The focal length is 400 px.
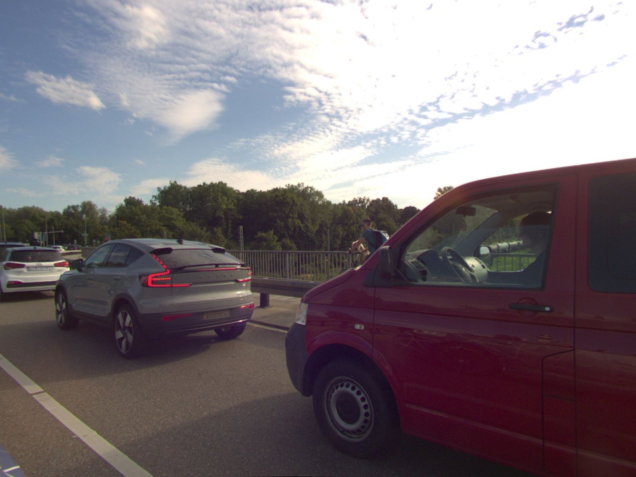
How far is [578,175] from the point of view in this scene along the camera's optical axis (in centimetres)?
215

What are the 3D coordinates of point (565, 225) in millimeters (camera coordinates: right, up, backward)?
(1290, 63, -2161)

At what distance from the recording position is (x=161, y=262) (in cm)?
490

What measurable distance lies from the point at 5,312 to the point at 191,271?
23.0 ft

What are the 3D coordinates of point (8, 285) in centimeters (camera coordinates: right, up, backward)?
(-823, -120, -1005)

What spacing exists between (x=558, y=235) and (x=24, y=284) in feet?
40.4

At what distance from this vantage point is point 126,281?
502 cm

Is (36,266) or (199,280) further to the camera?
(36,266)

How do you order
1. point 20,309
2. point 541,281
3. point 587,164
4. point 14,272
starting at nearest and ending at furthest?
point 587,164 < point 541,281 < point 20,309 < point 14,272

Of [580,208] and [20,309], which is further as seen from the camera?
[20,309]

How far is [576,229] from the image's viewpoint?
6.93 feet

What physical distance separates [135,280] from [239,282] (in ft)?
4.56

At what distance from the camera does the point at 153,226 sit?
78.0 m

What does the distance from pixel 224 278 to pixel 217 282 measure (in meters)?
0.12

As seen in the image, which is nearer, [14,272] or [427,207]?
[427,207]

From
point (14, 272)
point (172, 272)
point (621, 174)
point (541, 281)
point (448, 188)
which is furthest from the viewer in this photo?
point (14, 272)

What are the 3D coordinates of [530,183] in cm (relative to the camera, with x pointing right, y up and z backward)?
(117, 30, -227)

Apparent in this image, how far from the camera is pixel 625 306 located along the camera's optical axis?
1.91m

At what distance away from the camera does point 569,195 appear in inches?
87.2

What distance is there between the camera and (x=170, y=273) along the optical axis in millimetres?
4805

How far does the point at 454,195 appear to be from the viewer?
8.30 ft

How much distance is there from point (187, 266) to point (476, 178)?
3753 millimetres

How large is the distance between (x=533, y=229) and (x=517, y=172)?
0.39 m
